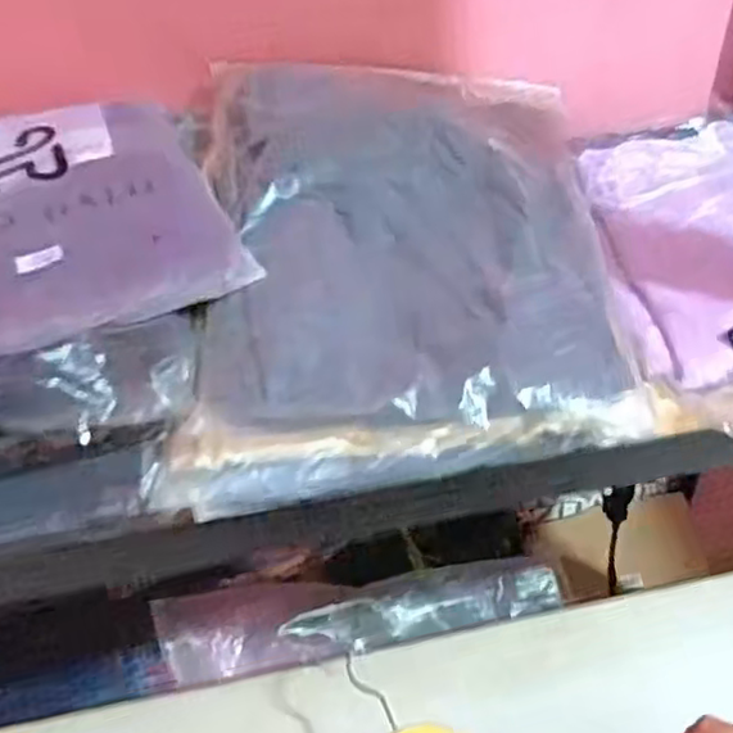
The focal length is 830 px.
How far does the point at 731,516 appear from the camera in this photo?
3.917 feet

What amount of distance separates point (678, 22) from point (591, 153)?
146 mm

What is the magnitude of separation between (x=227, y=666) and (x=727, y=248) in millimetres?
747

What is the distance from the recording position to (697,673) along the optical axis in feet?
2.427

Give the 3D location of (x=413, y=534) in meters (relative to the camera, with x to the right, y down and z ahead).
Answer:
(0.070, 0.249, 1.201)

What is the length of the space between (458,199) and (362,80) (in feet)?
0.529

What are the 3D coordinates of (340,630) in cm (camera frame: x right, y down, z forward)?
(-3.4, 34.8, 106.3)

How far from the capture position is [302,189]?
26.46 inches

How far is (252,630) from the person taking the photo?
1.043 metres

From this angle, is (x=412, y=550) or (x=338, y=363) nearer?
(x=338, y=363)

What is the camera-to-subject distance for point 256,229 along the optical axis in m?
0.652

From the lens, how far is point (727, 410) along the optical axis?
1.963ft

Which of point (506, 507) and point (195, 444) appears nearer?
point (195, 444)

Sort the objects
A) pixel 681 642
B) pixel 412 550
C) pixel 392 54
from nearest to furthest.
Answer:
1. pixel 681 642
2. pixel 392 54
3. pixel 412 550

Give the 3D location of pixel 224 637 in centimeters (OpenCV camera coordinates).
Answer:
(-17.6, 34.0, 103.2)

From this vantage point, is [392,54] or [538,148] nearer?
[538,148]

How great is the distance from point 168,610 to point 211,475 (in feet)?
1.750

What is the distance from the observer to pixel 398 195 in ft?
2.201

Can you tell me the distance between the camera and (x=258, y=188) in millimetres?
675

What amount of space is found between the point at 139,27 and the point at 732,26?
0.572m

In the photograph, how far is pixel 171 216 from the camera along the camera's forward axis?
65.4 centimetres

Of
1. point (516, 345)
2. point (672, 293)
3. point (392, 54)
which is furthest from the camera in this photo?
point (392, 54)

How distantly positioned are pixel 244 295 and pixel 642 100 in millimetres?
492
